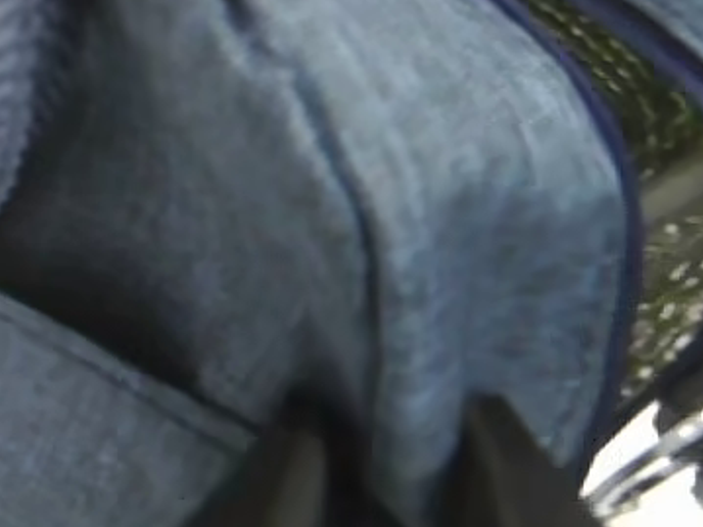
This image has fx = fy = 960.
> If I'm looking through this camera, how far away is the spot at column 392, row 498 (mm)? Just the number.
106
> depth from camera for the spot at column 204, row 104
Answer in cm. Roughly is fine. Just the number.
10
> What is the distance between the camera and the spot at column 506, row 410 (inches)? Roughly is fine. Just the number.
4
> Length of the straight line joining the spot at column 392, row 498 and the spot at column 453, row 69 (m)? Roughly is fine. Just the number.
0.05
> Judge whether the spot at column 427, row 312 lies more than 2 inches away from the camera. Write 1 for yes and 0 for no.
1
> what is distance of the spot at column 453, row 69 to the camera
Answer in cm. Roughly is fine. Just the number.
10
